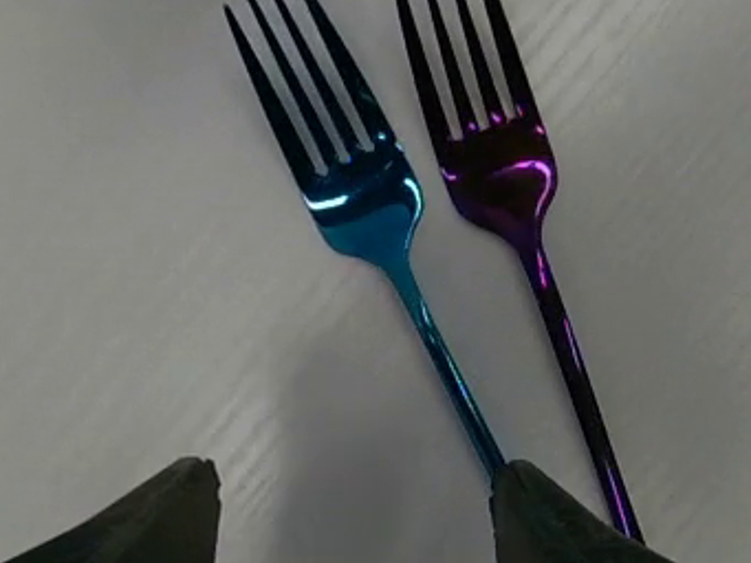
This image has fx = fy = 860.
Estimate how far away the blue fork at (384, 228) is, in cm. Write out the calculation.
True span ≈ 2.0 cm
Endpoints: (338, 252), (420, 211)
Apparent span = √((420 - 338)² + (252 - 211)²) = 92 px
Distance from the camera = focal length × true span / apparent span = 860 × 2.0 / 92 = 18.7 cm
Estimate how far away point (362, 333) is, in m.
0.191
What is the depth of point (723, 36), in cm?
18.2
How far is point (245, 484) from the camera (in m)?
0.195
